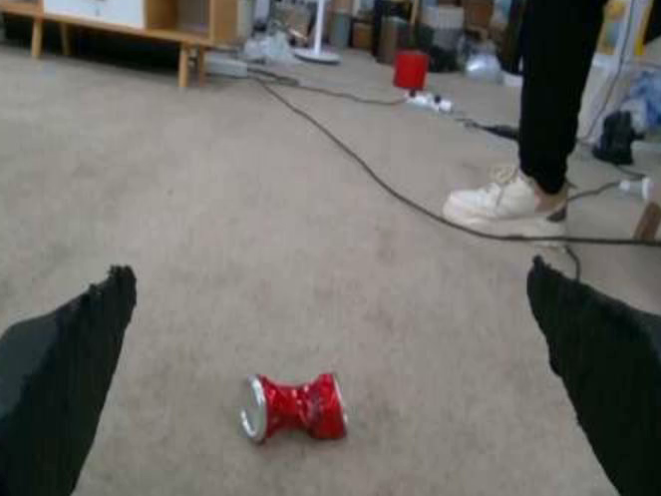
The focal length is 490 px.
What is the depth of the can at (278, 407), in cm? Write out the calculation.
True size: about 11.3 cm
Opposite edges: (241, 409), (344, 406)
Apparent size = sqrt((344 - 241)^2 + (409 - 406)^2) = 103 px
Depth = focal length * true size / apparent size = 490 * 11.3 / 103 = 53.8 cm
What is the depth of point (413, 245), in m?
1.01
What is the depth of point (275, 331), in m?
0.71
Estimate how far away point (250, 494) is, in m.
0.48
